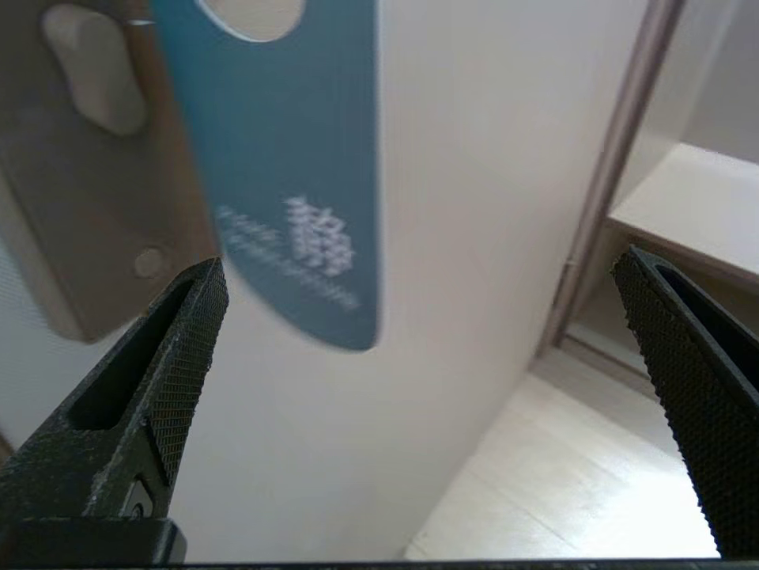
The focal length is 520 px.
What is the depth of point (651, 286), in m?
0.12
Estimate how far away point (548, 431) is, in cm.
111.0
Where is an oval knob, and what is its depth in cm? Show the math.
Location: (96, 66)
Opposite edges: (67, 82), (129, 54)
Size in the image = √((129 - 67)² + (82 - 54)²) = 68 px
Physical size ≈ 2.4 cm
Depth = focal length · physical size / size in the image = 520 · 2.4 / 68 = 18.4 cm
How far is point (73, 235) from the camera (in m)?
0.21
